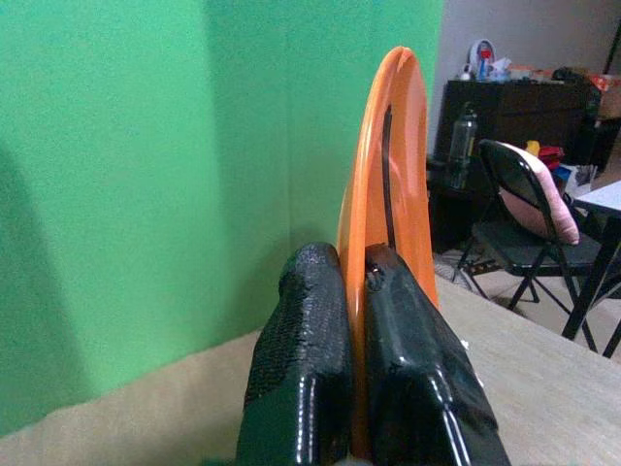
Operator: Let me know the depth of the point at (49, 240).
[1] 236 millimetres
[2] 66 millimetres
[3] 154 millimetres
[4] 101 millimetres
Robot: 1
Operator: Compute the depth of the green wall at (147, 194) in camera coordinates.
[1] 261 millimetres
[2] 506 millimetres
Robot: 1
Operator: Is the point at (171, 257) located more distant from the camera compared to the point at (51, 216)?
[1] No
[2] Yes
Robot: 2
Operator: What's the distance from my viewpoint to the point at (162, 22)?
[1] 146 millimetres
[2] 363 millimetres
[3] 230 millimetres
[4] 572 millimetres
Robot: 3
